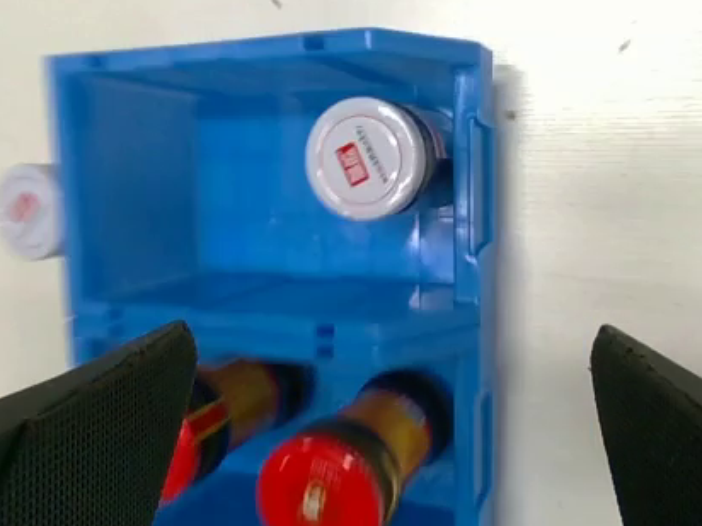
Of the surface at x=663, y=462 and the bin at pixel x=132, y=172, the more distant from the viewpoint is the bin at pixel x=132, y=172.
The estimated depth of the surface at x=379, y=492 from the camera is 31 centimeters.
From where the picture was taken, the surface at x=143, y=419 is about 13 centimeters away.
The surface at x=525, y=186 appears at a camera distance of 40 centimeters.
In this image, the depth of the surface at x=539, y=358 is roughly 40 centimeters.
